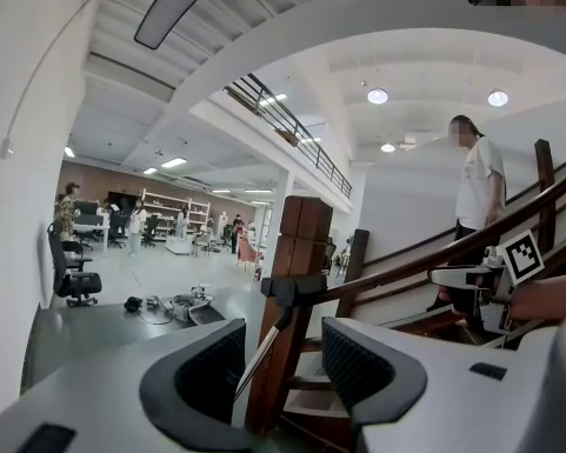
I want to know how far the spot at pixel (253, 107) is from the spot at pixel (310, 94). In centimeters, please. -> Close to 229.4 cm.
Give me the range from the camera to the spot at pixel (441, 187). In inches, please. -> That's 56.6 in.
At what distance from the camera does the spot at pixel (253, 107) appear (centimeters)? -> 294.1 cm from the camera.
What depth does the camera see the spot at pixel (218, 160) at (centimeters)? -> It's 426.5 cm away.
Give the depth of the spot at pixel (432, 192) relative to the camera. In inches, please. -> That's 58.9 in.
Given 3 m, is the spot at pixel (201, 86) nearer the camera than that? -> yes
